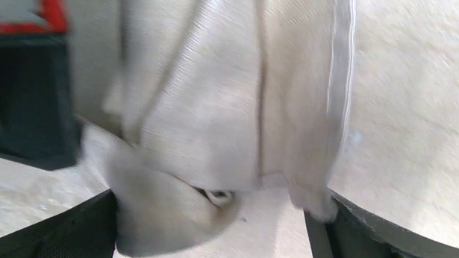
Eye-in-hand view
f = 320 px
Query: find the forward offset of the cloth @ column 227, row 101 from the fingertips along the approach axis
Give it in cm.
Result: 3.4
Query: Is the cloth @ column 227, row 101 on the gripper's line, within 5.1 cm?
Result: Yes.
